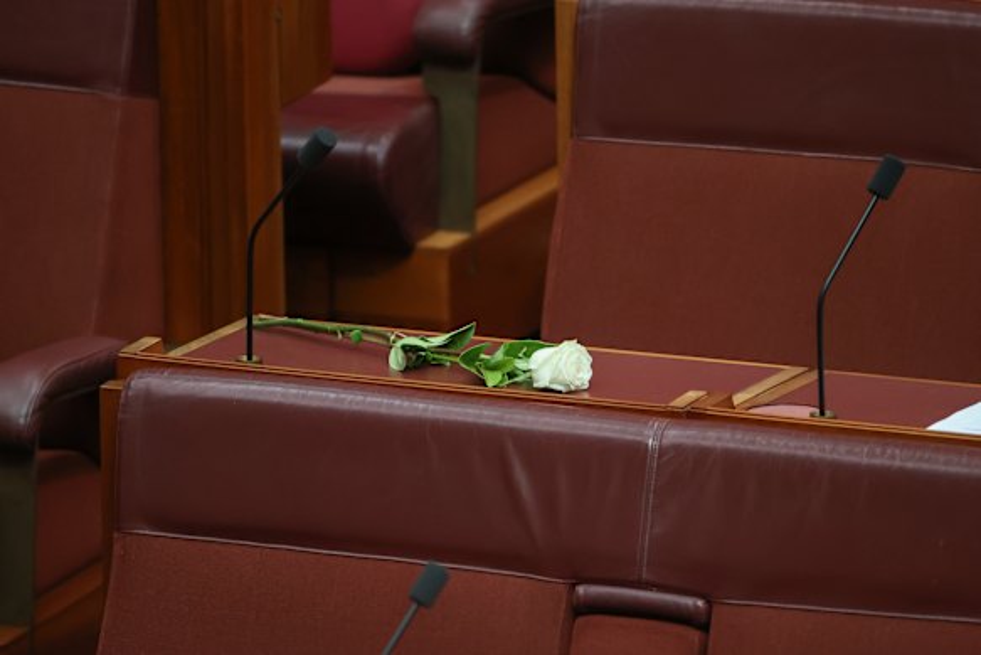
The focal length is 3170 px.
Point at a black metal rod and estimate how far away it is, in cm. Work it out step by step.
Position in the image: (821, 303)
Edges: (818, 415), (872, 194)
Span in pixels = sqrt((872 - 818)^2 + (415 - 194)^2) = 228 px
True span: about 24.9 cm
Depth = focal length * true span / span in pixels = 3170 * 24.9 / 228 = 346.2 cm
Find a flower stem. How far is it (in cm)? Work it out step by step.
Position in the image: (328, 329)
Edges: (256, 319), (397, 335)
Span in pixels = sqrt((397 - 256)^2 + (335 - 319)^2) = 142 px
True span: about 16.7 cm
Depth = focal length * true span / span in pixels = 3170 * 16.7 / 142 = 372.8 cm
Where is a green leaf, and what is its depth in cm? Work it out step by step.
Position in the image: (440, 340)
Edges: (394, 344), (475, 330)
Span in pixels = sqrt((475 - 394)^2 + (344 - 330)^2) = 82 px
True span: about 9.4 cm
Depth = focal length * true span / span in pixels = 3170 * 9.4 / 82 = 363.4 cm
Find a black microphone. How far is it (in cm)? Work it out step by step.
Position in the image: (879, 192)
Edges: (811, 415), (889, 155)
Span in pixels = sqrt((889 - 811)^2 + (415 - 155)^2) = 271 px
True span: about 29.3 cm
Depth = focal length * true span / span in pixels = 3170 * 29.3 / 271 = 342.7 cm
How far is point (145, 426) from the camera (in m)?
3.39
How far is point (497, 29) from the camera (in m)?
5.20
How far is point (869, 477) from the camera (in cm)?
320.5
